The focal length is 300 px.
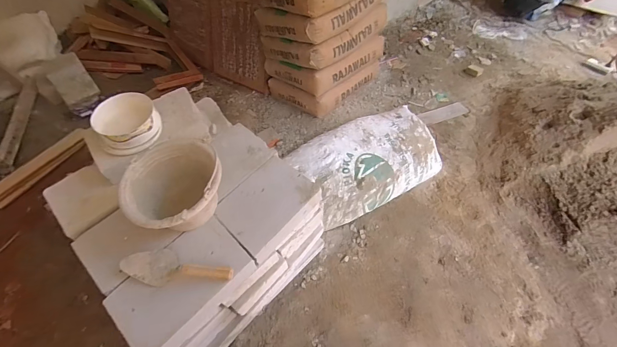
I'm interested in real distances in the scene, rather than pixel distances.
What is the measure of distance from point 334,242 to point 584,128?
1190 mm

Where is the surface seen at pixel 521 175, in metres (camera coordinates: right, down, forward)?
(0.979, 0.007, 1.396)

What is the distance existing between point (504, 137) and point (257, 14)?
4.592 feet

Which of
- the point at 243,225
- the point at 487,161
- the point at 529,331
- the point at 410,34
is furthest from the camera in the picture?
the point at 410,34

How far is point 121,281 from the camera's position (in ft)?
2.615

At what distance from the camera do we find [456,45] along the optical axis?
8.002ft

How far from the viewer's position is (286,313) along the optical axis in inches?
46.72

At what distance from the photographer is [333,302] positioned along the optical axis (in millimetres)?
1193

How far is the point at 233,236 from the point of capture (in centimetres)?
84.6

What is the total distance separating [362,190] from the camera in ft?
4.432

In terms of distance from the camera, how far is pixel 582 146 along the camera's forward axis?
1.305m

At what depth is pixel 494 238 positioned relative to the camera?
4.396ft

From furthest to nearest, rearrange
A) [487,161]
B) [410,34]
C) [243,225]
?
1. [410,34]
2. [487,161]
3. [243,225]

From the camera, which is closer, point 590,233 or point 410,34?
point 590,233

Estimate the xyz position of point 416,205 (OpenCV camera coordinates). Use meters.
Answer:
(0.518, 0.153, 1.460)

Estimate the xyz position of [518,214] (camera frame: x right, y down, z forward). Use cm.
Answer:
(92.7, 18.3, 134.0)

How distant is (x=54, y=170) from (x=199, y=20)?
129.0cm

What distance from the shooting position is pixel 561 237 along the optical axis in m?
1.280

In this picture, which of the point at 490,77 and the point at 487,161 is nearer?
the point at 487,161

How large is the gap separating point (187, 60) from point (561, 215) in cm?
240.2

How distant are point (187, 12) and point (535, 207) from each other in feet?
8.311

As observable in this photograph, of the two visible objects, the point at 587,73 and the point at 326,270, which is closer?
the point at 326,270

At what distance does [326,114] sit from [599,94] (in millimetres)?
1311
